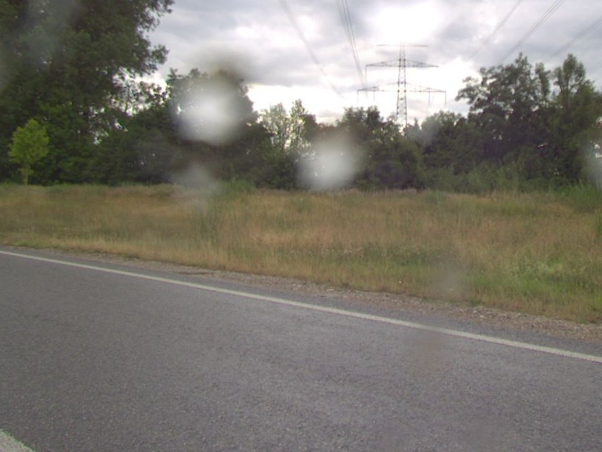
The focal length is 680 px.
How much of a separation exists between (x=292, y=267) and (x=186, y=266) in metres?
1.73

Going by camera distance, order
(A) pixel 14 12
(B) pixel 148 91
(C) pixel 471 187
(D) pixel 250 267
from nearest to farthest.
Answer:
(D) pixel 250 267, (C) pixel 471 187, (A) pixel 14 12, (B) pixel 148 91

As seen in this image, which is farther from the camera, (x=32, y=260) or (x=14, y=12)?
(x=14, y=12)

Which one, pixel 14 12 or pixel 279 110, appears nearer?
pixel 279 110

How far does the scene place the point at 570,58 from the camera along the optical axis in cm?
4456

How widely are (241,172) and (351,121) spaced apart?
10.3m

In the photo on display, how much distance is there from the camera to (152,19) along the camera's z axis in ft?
220

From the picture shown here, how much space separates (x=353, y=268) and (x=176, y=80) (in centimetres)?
5641

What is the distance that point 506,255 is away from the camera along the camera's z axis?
11.0m

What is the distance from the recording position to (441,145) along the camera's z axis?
52.9 meters

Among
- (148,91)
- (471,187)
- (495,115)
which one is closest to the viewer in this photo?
(471,187)

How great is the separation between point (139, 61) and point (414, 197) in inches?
1729

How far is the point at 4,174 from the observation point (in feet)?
209

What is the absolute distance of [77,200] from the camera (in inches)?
1692

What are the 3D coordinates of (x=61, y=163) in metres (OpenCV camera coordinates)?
(-20.48, -5.38, 61.96)

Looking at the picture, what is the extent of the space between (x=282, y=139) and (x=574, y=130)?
20501 mm

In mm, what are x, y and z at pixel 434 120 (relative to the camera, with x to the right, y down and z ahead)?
(11951, -9080, 59564)

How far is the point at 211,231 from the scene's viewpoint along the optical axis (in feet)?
49.2

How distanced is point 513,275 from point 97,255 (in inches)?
306

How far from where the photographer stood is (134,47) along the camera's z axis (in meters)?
74.9

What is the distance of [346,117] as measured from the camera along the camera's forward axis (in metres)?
58.8

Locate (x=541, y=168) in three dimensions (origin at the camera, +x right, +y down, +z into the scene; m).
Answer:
(16.00, -3.63, 43.76)

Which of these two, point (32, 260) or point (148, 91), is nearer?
point (32, 260)
